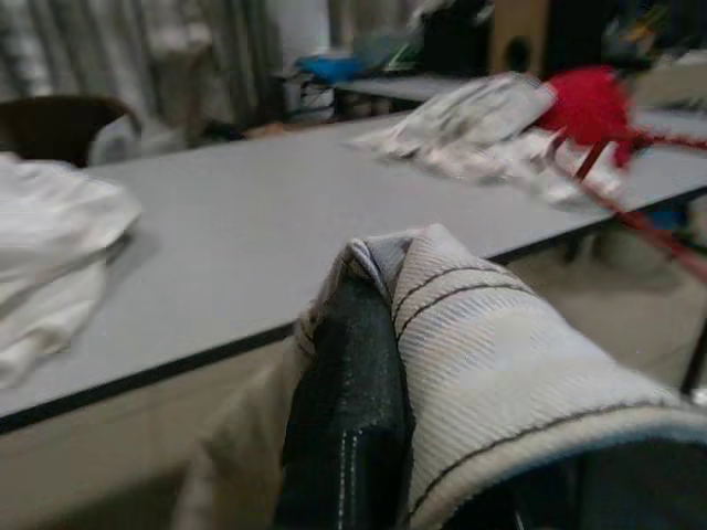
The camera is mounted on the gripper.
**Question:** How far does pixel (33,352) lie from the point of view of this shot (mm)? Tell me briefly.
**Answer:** Roughly 325 mm from the viewpoint.

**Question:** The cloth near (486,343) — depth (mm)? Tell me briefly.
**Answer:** Somewhere near 61 mm.

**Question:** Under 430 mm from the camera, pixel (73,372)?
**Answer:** Yes.

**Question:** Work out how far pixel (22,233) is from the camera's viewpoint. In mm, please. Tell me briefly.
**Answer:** It's 368 mm away.

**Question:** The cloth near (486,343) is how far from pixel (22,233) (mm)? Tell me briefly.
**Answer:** It comes to 425 mm.

